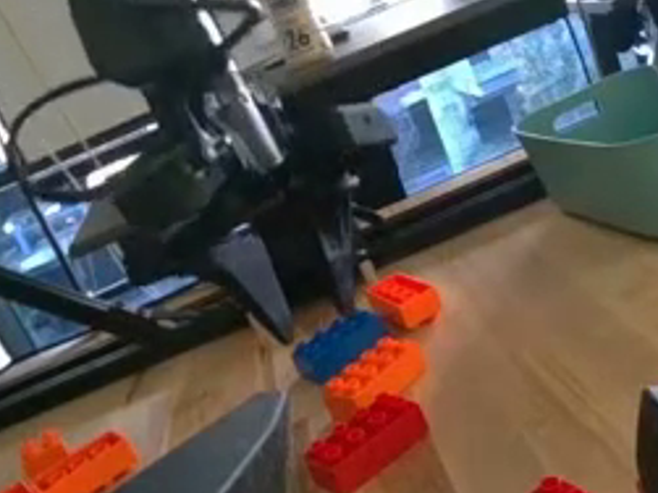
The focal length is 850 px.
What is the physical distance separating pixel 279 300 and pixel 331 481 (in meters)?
0.134

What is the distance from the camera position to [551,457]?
401mm

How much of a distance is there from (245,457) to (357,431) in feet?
1.265

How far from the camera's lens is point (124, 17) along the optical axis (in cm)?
45.6

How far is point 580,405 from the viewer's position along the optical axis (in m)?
0.431

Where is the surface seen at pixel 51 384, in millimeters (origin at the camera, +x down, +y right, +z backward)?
(124, -246, -773)

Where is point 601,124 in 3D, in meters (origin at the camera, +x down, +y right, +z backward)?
(-0.104, 0.235, -0.720)

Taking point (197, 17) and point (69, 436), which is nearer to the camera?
point (197, 17)

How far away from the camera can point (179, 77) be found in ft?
1.566

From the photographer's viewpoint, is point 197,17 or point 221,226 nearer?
point 197,17

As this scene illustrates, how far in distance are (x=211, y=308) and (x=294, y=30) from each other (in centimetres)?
49.4

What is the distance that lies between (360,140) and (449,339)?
160 mm

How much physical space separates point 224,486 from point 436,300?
0.536 metres

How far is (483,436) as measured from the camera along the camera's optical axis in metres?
0.442

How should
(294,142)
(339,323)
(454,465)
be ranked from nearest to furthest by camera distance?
(454,465) → (294,142) → (339,323)

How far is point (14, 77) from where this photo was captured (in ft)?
10.593

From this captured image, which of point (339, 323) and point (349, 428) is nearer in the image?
point (349, 428)

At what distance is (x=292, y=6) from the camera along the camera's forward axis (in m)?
1.114

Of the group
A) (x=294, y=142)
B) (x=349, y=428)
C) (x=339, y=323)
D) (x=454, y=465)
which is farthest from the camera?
(x=339, y=323)

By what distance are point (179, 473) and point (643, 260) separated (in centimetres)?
52.2

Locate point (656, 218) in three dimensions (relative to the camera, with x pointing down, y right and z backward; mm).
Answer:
(-18, 221, -558)

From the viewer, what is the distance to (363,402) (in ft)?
1.693

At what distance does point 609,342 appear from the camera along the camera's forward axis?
47.6cm
